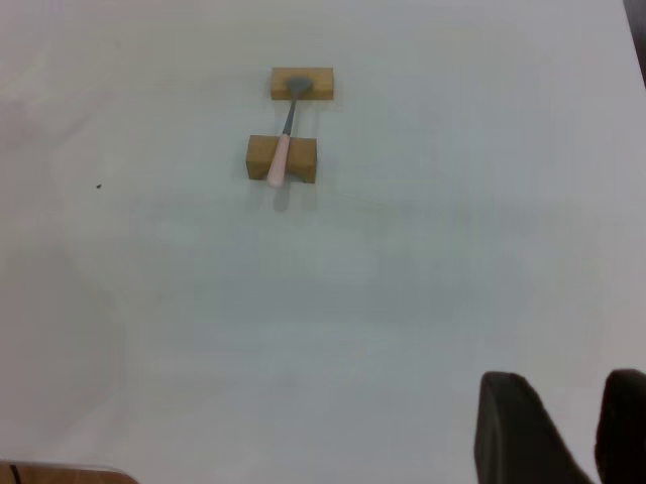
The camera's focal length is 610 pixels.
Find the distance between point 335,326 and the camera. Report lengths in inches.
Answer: 20 inches
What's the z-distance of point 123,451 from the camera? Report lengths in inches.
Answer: 18 inches
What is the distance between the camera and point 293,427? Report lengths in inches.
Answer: 18 inches
